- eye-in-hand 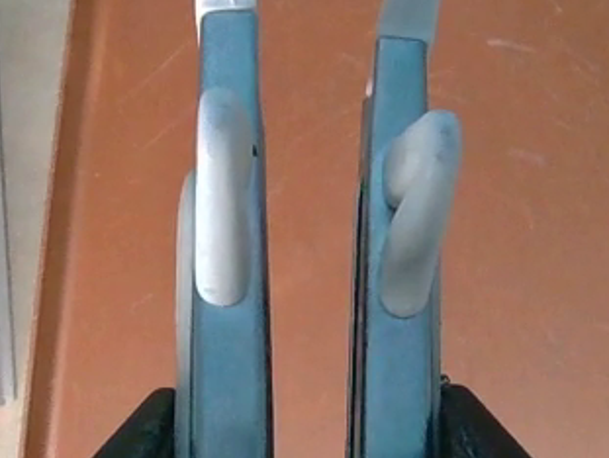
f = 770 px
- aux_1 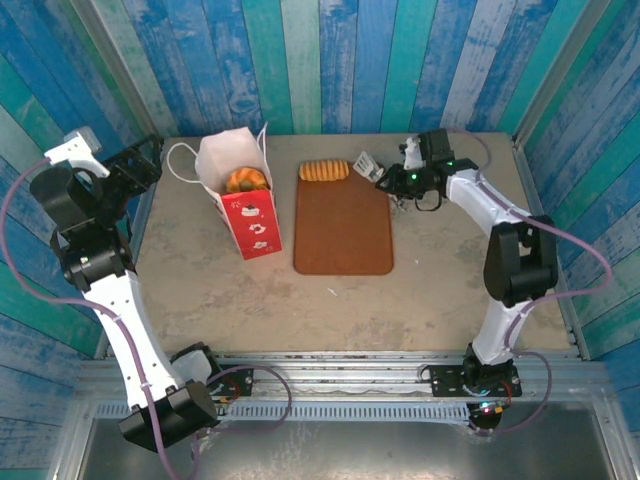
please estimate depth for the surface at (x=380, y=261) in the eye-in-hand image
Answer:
Looks like 3.4 inches.
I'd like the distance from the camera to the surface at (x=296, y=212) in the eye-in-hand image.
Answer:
Depth: 10.3 inches.
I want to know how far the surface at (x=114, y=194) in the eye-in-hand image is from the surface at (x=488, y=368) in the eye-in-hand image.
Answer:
approx 6.7 inches
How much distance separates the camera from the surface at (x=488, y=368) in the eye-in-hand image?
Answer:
Approximately 8.7 inches.
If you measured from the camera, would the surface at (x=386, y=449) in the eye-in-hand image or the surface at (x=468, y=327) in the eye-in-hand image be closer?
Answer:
The surface at (x=386, y=449) in the eye-in-hand image sits closer.
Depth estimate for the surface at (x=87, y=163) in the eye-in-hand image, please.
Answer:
It's roughly 12.9 inches from the lens.
